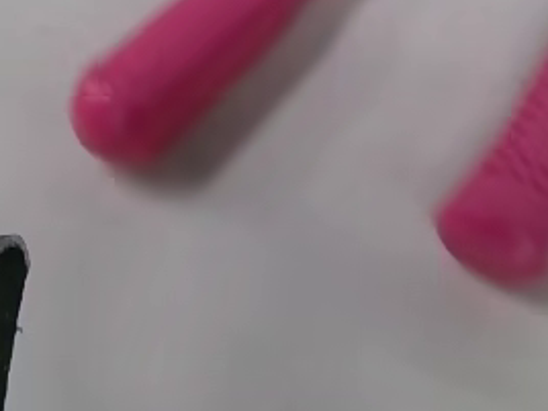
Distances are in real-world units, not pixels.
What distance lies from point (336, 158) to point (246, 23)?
1.49 inches

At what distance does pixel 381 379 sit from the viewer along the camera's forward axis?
142 mm

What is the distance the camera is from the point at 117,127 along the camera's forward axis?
0.529 ft

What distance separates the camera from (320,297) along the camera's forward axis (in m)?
0.151

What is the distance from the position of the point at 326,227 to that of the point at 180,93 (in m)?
0.042

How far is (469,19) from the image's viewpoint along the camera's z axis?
0.626 ft

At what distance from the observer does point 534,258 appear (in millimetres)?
150

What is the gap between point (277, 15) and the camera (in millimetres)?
184

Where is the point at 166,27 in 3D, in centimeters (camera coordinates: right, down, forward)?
(-2.4, -3.9, 17.1)

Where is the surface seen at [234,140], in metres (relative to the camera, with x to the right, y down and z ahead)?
(-0.009, -0.014, 0.172)

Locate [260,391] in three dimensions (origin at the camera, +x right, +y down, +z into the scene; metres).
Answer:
(-0.003, 0.032, 0.140)

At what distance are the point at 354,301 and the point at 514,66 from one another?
7.1cm

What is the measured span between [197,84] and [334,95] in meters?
0.031

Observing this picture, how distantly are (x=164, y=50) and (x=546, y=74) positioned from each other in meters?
0.081

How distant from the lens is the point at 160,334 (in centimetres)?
14.4

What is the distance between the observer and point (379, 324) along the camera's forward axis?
148 millimetres

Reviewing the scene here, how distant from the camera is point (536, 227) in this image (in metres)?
0.152
